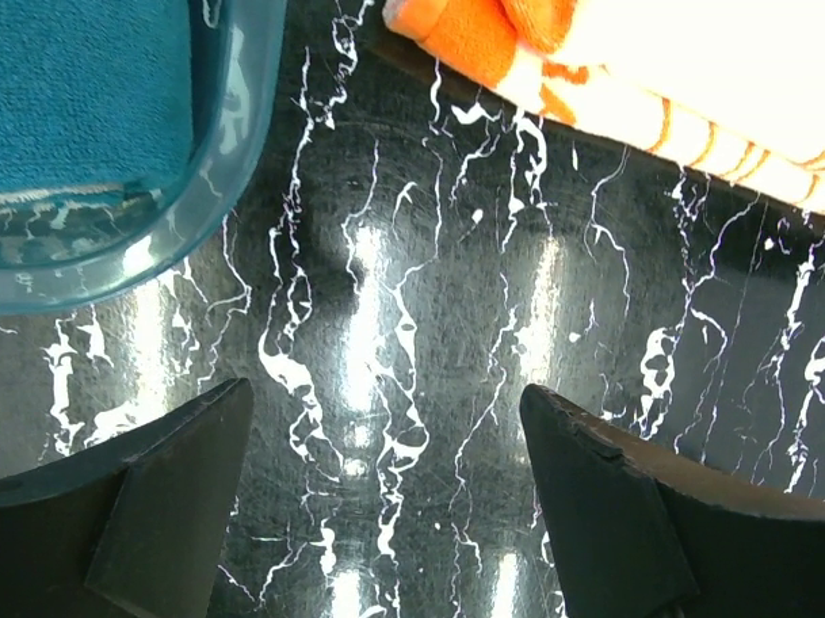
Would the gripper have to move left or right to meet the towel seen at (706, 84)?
Right, as far as I can tell.
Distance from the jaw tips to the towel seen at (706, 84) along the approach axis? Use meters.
I'd say 0.18 meters.
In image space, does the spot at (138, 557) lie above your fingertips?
No.
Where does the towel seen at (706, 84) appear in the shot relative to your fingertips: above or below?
In the shot, the towel seen at (706, 84) is above the fingertips.
